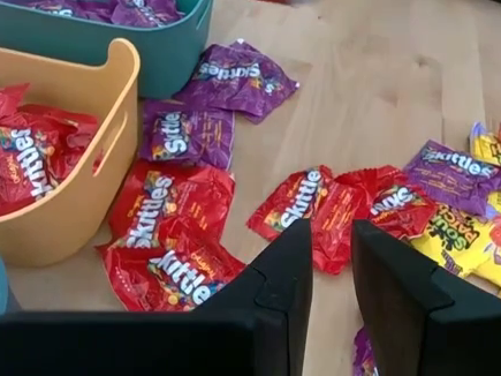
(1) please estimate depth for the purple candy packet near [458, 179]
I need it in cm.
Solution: It's roughly 30 centimetres from the lens.
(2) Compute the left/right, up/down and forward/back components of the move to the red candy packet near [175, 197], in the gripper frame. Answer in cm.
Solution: Measured from the fingertips in gripper coordinates, the red candy packet near [175, 197] lies 10 centimetres to the left, 5 centimetres down and 13 centimetres forward.
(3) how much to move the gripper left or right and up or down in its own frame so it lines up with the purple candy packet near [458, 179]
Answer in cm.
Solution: It's 11 centimetres to the right and 5 centimetres down in the gripper's frame.
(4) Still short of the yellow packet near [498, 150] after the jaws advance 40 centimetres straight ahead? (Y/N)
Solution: N.
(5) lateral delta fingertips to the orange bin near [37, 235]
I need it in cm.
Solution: Approximately 14 centimetres to the left.
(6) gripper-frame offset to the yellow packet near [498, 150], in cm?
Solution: In the gripper's frame, the offset from the fingertips to the yellow packet near [498, 150] is 16 centimetres to the right, 4 centimetres down and 22 centimetres forward.
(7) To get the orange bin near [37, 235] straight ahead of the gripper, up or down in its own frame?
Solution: For pointing at the orange bin near [37, 235], the required vertical shift in gripper coordinates is down.
